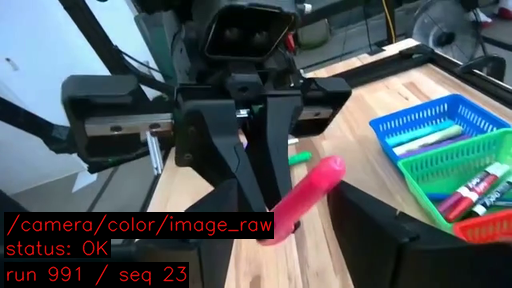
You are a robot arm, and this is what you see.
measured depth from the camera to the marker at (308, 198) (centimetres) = 10
